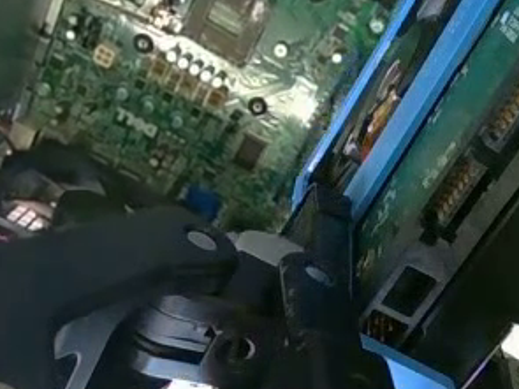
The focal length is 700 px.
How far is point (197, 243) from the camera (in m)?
0.114
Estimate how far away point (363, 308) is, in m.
0.131
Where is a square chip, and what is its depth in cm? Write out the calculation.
Location: (229, 13)
Opposite edges: (194, 1), (262, 35)
Size in pixels = sqrt((262 - 194)^2 + (35 - 1)^2) = 76 px
True size ≈ 4.2 cm
Distance = focal length * true size / size in pixels = 700 * 4.2 / 76 = 38.7 cm
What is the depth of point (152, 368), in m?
0.110
